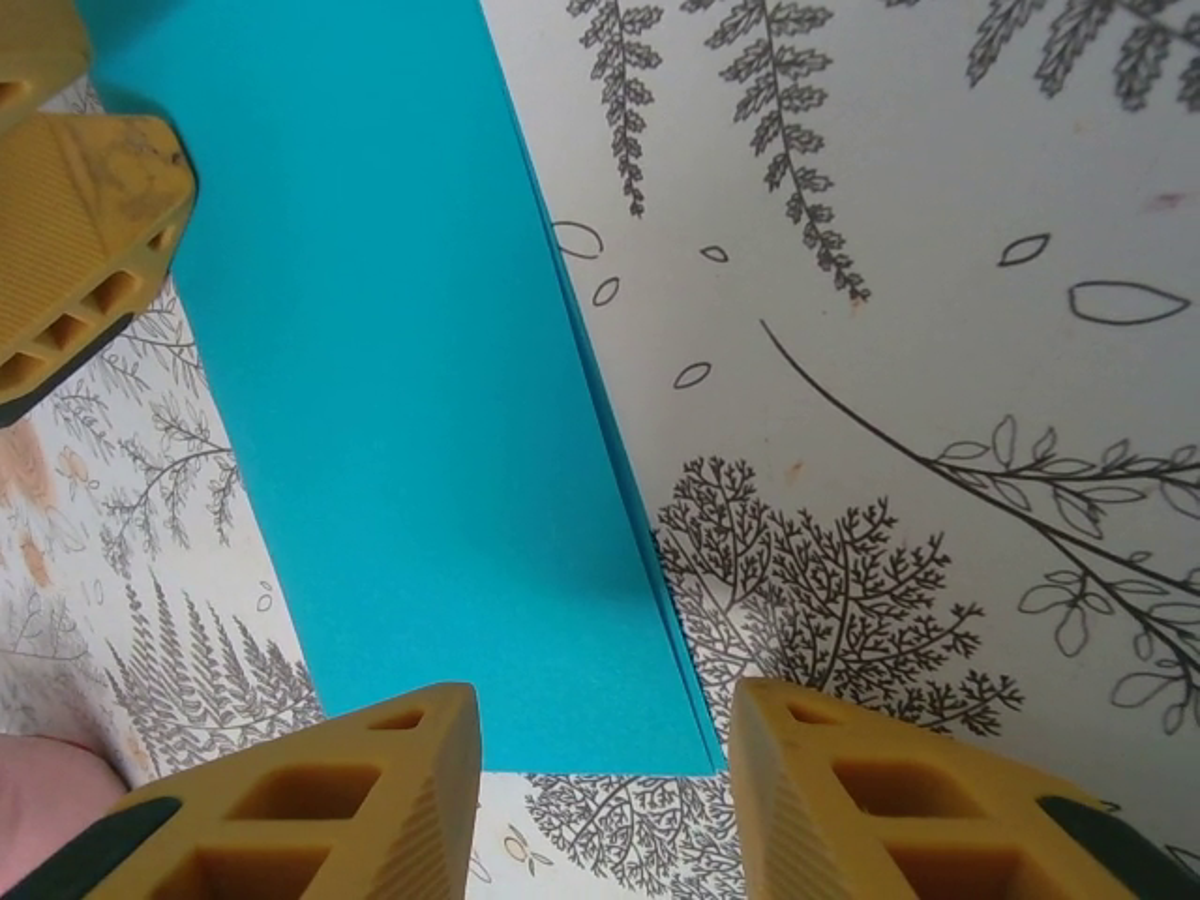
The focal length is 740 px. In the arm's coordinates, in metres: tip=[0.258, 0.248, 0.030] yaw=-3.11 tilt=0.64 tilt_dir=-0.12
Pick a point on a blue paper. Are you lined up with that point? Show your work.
Blue paper: at (364, 267)
Spot straight below the gripper: (674, 653)
Gap right in the picture ~ -0.057 m
Gap up in the picture ~ 0.051 m
Picture right, in the arm's axes = (cos(yaw), sin(yaw)) = (cos(-3.11), sin(-3.11)) = (-1.000, -0.032)
Picture up, in the arm's axes = (-sin(yaw), cos(yaw)) = (0.032, -1.000)
Move = gap right * picture right + gap up * picture up = -0.057 * (-1.000, -0.032) + 0.051 * (0.032, -1.000) = (0.059, -0.049) m
Target = tip + move = (0.258, 0.248) + (0.059, -0.049) = (0.317, 0.199) m
Distance to move = sqrt(0.059**2 + (-0.049)**2) = 0.077 m
Lined up (within 0.02 m)? 0.077 >= 0.02, so no
